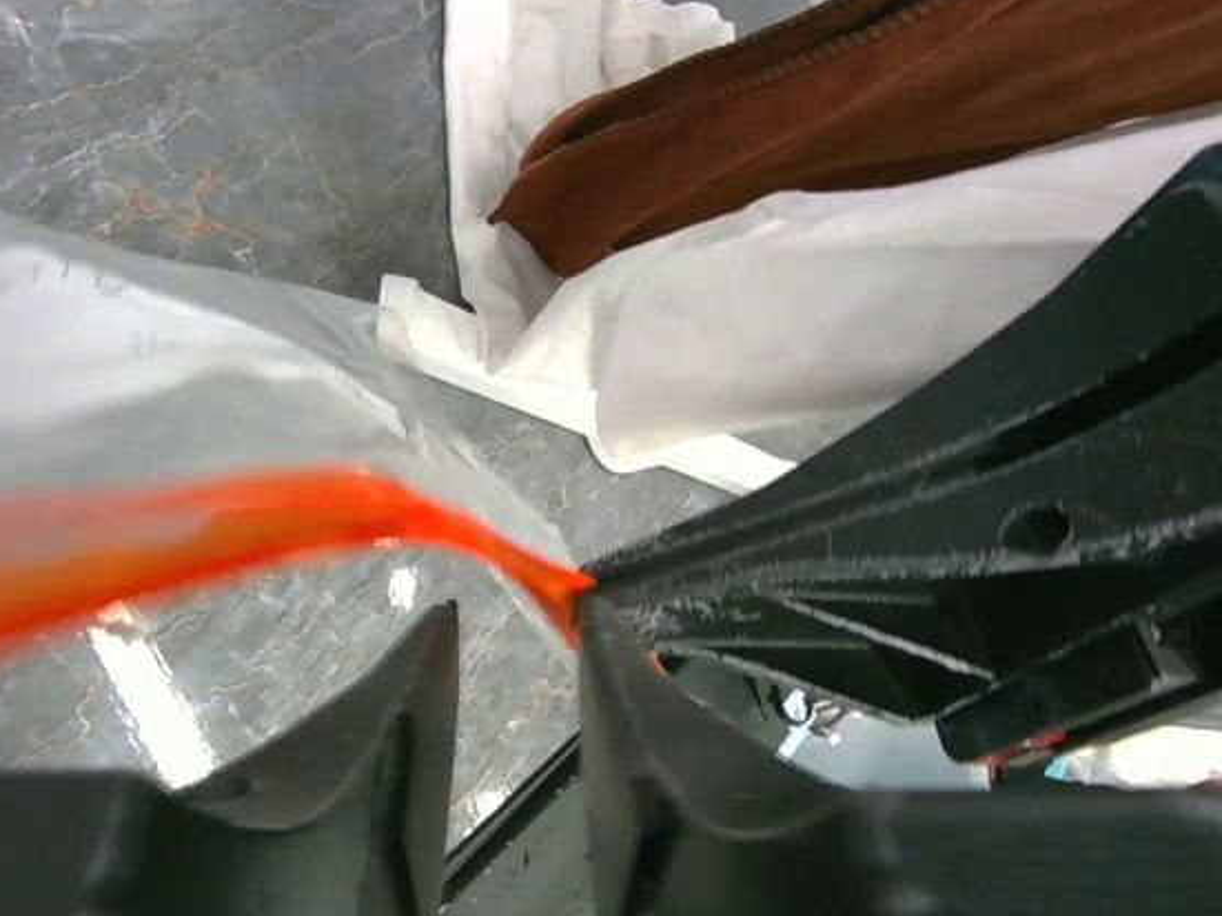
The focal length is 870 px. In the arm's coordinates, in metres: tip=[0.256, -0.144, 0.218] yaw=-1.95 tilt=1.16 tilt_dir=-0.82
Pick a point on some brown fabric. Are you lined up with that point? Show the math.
Brown fabric: pixel (983, 52)
Where the gripper would land if it went straight down: (98, 610)
Offset right in the picture ≈ 0.226 m
Offset up in the picture ≈ 0.201 m
Picture right, in the arm's axes = (cos(yaw), sin(yaw)) = (cos(-1.95), sin(-1.95)) = (-0.370, -0.929)
Picture up, in the arm's axes = (-sin(yaw), cos(yaw)) = (0.929, -0.370)
Move = offset right · picture right + offset up · picture up = 0.226 · (-0.370, -0.929) + 0.201 · (0.929, -0.370) = (0.103, -0.284) m
Goal = tip + move = (0.256, -0.144) + (0.103, -0.284) = (0.359, -0.428) m
Length of the move = √(0.103² + (-0.284)²) = 0.302 m
Lined up (within 0.02 m)? 0.302 ≥ 0.02, so no
